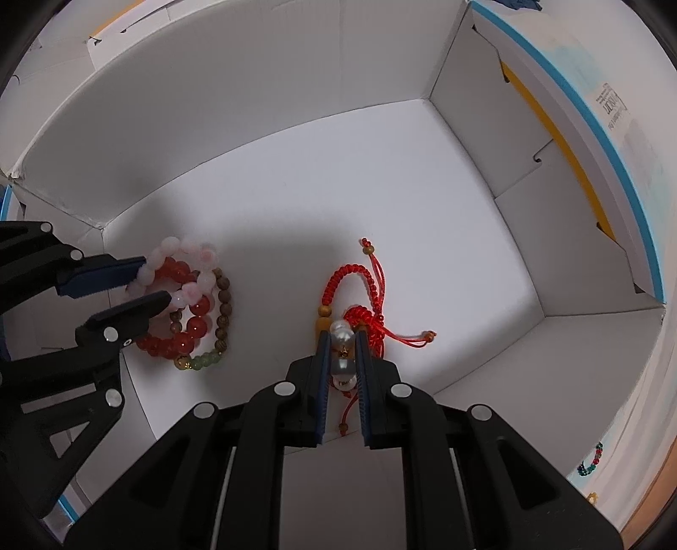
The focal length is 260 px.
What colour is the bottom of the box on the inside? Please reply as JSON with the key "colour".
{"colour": "white"}

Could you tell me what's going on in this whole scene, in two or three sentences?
Two black grippers are reaching into a white cardboard box that holds beaded jewellery. The one at the bottom centre is at some pearly beads beside a red beaded bracelet with red cords, while the one on the left is over a pile of pink, red, brown and green beads.

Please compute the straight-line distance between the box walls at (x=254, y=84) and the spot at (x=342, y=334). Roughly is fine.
~16 centimetres

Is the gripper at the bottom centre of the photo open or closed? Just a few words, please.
Nearly closed

